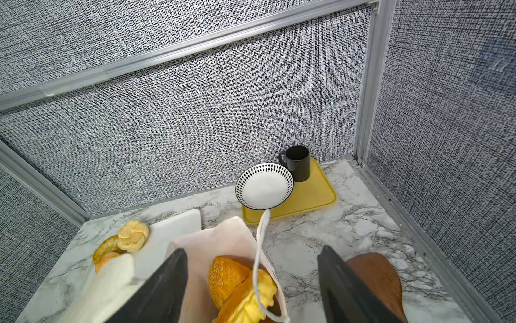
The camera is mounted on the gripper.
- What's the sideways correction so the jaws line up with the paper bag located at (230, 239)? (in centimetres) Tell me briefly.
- About 4.0cm to the left, I think.
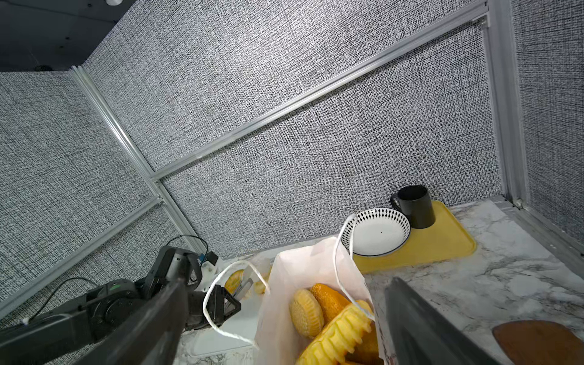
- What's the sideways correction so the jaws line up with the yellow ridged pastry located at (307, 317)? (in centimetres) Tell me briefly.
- About 3.6cm to the right, I think.
